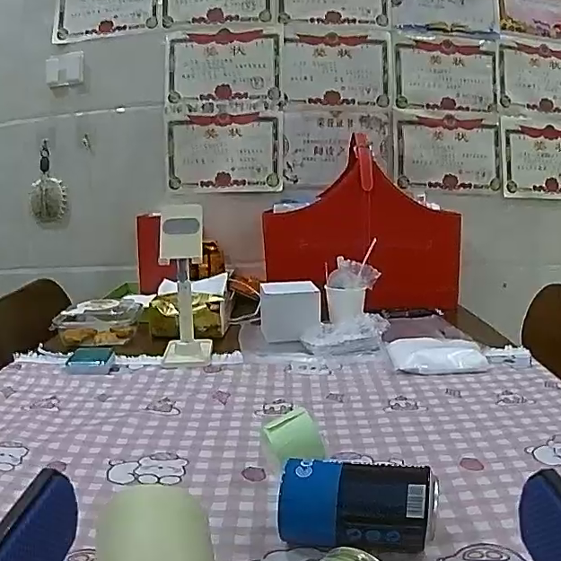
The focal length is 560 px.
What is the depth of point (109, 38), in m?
1.196
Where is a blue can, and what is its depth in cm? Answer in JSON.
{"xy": [330, 504], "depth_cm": 37.2}
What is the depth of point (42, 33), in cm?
118.6
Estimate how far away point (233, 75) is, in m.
1.228
